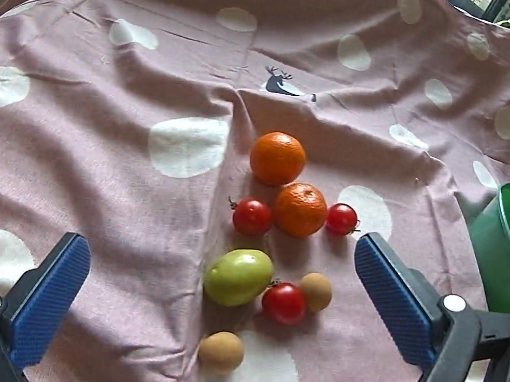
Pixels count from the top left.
Find the true width of the orange seen at (278, 156).
(A) 2.0 centimetres
(B) 3.1 centimetres
(C) 4.7 centimetres
C
Say which is more distant from the camera: the orange seen at (278, 156) or the tomato seen at (283, 300).
(A) the orange
(B) the tomato
A
Estimate how far the tomato seen at (283, 300) lies from the pink polka-dot cloth seen at (108, 112) in the physical scene.
(A) 36.0 centimetres
(B) 63.6 centimetres
(C) 112.6 centimetres
(D) 20.3 centimetres
D
